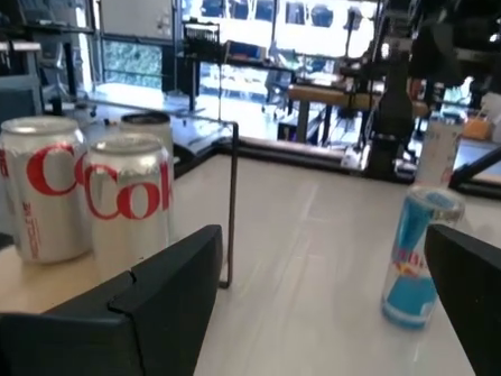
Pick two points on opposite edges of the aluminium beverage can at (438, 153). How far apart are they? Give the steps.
Physical size: about 5.6 cm
Opposite edges: (421, 149), (455, 158)
Size in pixels = sqrt((455 - 421)^2 + (158 - 149)^2) = 35 px
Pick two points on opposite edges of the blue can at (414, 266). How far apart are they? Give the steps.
Physical size: about 13.9 cm
Opposite edges: (397, 323), (439, 188)
Size in pixels = sqrt((439 - 397)^2 + (323 - 188)^2) = 141 px
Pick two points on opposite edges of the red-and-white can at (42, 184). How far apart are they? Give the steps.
Physical size: about 12.9 cm
Opposite edges: (40, 116), (45, 261)
Size in pixels = sqrt((45 - 40)^2 + (261 - 116)^2) = 145 px
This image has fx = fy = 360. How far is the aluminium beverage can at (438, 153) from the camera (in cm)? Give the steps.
Depth = focal length * physical size / size in pixels = 360 * 5.6 / 35 = 57.6 cm
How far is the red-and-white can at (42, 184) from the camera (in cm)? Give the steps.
Depth = focal length * physical size / size in pixels = 360 * 12.9 / 145 = 32.0 cm
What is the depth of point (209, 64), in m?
3.941
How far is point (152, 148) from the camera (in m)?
0.288
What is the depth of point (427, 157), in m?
0.613
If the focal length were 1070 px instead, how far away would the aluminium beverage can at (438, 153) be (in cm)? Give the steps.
Depth = focal length * physical size / size in pixels = 1070 * 5.6 / 35 = 171.2 cm
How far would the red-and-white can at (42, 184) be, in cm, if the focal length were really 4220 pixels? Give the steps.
Depth = focal length * physical size / size in pixels = 4220 * 12.9 / 145 = 375.4 cm
